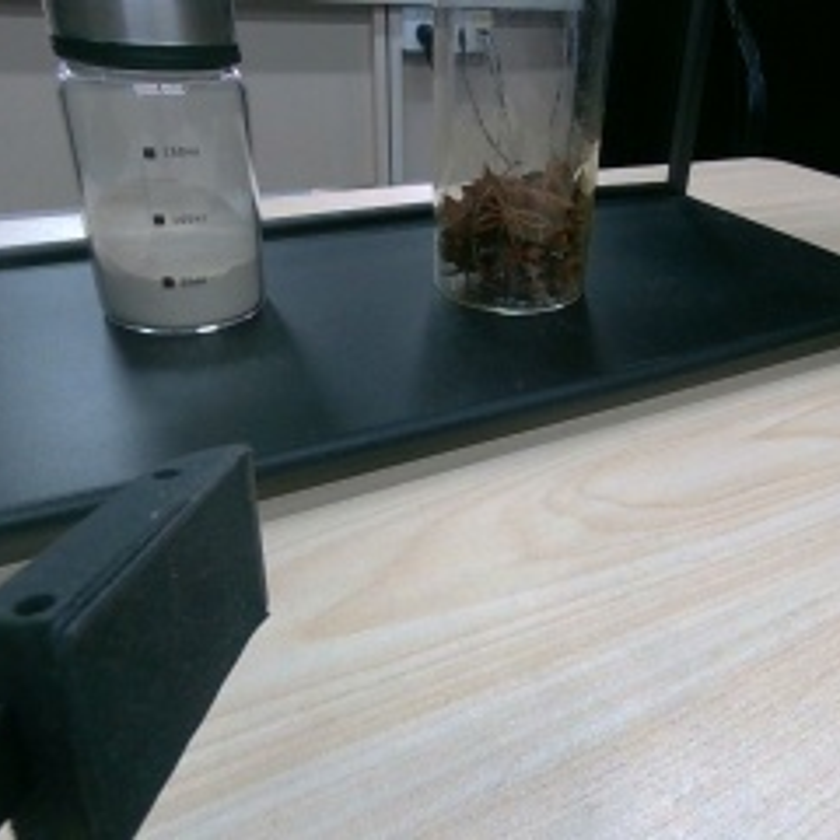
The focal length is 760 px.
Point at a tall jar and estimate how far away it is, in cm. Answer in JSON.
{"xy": [519, 54], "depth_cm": 25.6}
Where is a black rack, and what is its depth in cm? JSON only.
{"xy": [372, 376], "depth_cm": 25.6}
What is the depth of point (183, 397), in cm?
23.5
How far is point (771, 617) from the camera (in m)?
0.182
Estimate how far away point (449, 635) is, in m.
0.171
